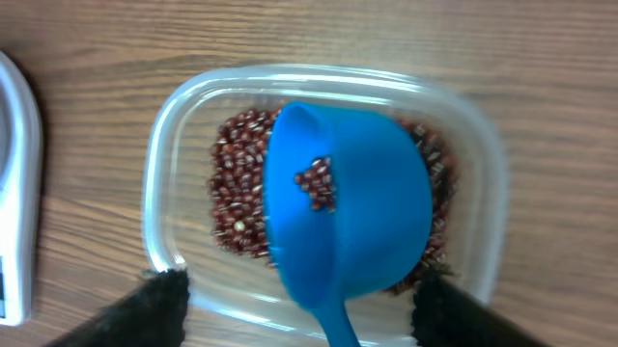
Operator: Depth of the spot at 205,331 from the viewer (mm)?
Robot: The spot at 205,331 sits about 229 millimeters away.
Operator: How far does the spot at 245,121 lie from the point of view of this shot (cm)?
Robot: The camera is 18.0 centimeters from the spot at 245,121.
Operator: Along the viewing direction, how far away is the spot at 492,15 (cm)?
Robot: Roughly 18.2 centimeters from the viewpoint.
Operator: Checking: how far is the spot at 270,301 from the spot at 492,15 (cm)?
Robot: Somewhere around 22.9 centimeters.
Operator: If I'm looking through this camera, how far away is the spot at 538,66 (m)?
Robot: I'd say 0.179 meters.
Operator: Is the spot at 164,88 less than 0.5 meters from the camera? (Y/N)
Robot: Y
